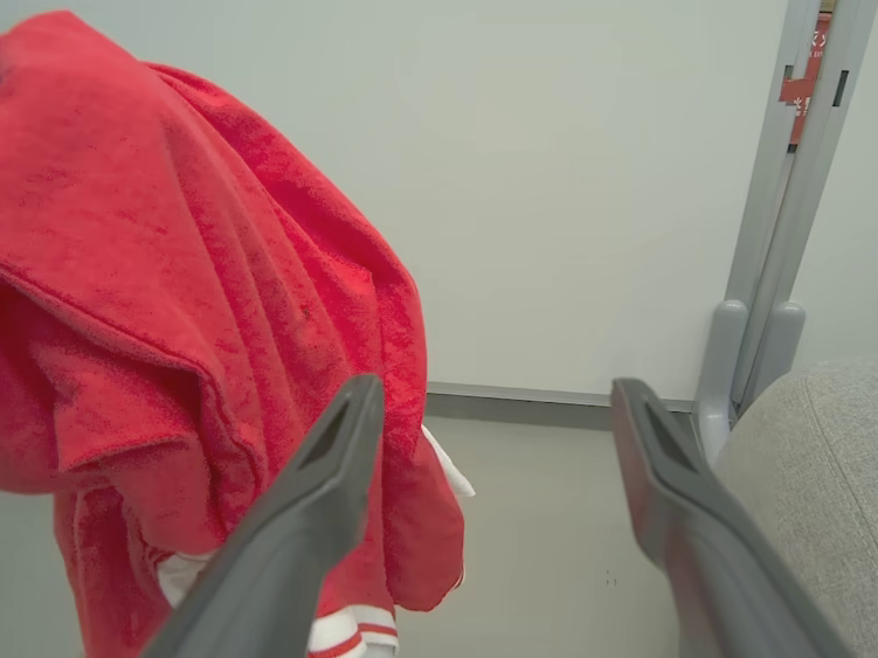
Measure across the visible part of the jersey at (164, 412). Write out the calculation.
Actual span ≈ 14.4 cm
Edge pixels: (20, 494), (409, 274)
Apparent span = √((409 − 20)² + (494 − 274)²) = 447 px
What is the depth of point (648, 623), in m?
0.59
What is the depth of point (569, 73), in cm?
60.9
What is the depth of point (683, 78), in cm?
59.5
